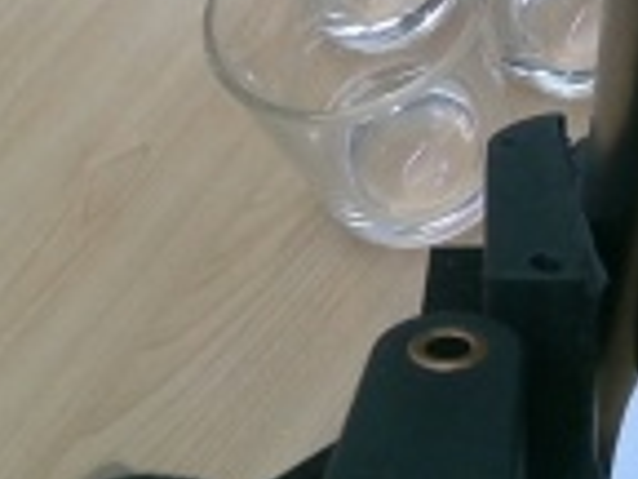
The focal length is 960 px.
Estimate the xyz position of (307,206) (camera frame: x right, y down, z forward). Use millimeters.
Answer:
(-2, -11, 316)

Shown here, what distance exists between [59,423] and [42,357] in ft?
0.078

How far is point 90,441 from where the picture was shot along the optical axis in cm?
30.4

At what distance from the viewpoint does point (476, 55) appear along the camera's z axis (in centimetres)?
22.9

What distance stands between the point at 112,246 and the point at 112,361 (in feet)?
0.131

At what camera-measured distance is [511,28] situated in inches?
12.09

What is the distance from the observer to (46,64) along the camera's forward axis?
37.9cm

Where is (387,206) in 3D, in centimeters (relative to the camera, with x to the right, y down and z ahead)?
(2.0, -1.0, 27.3)

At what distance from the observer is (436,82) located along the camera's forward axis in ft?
0.737

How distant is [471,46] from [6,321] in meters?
0.185

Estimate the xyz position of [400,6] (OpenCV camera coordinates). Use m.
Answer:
(0.027, -0.075, 0.305)

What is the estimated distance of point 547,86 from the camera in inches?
11.84

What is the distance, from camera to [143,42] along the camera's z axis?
14.53 inches

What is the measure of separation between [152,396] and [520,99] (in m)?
0.145

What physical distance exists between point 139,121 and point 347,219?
102 mm

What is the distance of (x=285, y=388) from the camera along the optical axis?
29.1cm

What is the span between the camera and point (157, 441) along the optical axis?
29.7cm
